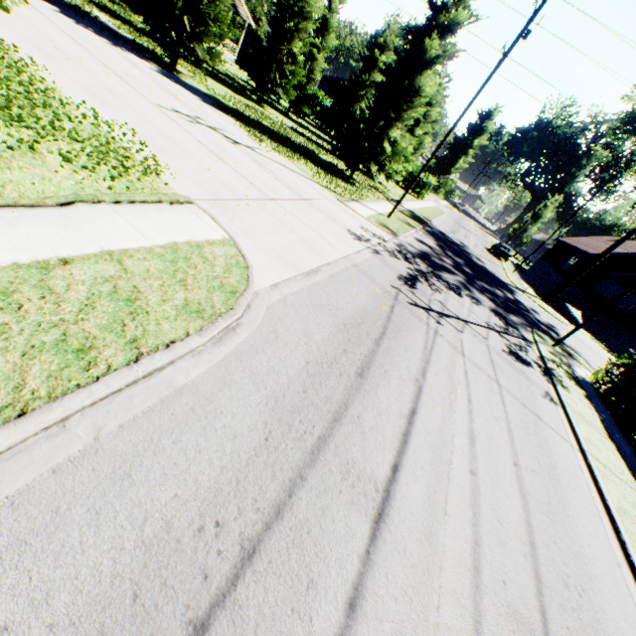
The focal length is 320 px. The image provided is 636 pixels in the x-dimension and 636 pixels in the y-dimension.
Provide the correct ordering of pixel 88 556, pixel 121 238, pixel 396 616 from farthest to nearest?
1. pixel 121 238
2. pixel 396 616
3. pixel 88 556

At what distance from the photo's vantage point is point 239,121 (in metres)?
17.4

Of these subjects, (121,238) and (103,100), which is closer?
(121,238)

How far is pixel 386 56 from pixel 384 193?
18997 mm

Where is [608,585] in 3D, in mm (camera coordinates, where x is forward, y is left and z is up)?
(5629, -5145, -4741)

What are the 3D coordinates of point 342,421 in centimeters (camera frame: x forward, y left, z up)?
(506, -39, -165)

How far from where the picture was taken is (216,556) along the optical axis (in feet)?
9.70

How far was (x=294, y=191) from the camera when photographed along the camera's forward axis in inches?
520

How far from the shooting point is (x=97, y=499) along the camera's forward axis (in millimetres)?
2814

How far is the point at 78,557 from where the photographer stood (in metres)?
2.49

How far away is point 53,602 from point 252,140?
56.7ft

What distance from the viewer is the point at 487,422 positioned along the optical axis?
7559mm

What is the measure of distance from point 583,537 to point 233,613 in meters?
7.20

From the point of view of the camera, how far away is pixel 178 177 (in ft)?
27.3

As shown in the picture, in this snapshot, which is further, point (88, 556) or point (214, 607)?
point (214, 607)

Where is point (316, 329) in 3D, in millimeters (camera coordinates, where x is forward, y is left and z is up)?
(6555, 31, -236)

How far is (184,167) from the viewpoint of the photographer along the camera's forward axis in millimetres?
9000

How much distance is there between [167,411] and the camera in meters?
3.71

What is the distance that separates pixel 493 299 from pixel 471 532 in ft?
55.1

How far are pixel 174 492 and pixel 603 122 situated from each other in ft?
383

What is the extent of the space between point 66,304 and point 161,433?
2.01m

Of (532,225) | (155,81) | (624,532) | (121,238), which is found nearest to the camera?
(121,238)

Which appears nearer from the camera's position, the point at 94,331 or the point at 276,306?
the point at 94,331
